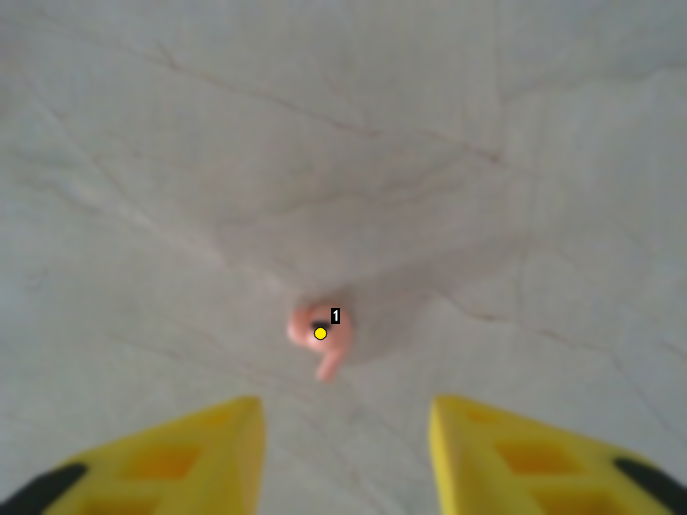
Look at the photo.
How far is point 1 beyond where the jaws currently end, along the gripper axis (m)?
0.045 metres

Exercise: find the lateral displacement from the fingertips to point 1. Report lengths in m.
0.008 metres left

